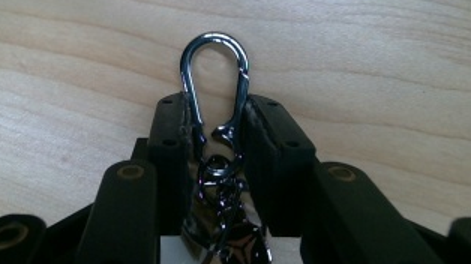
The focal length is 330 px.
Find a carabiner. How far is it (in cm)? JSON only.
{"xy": [224, 134], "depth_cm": 9.3}
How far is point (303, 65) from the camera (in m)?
0.108
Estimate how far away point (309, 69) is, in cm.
10.8
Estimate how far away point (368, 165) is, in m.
0.111
